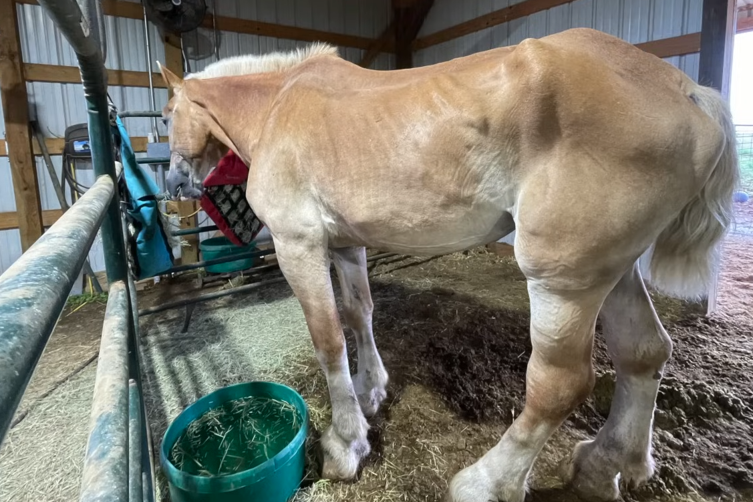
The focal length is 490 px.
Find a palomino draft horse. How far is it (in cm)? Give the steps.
Position in the image: (478, 186)
Edge pixels: (163, 71), (701, 295)
Size in pixels = √((701 - 163)² + (295 - 71)²) = 583 px
Physical size ≈ 175.1 cm
Distance = focal length × physical size / size in pixels = 490 × 175.1 / 583 = 147.2 cm
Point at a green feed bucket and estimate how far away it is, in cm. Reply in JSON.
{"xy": [237, 488], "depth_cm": 144.4}
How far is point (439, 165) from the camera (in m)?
1.44
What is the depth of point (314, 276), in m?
1.71
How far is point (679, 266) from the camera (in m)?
1.54
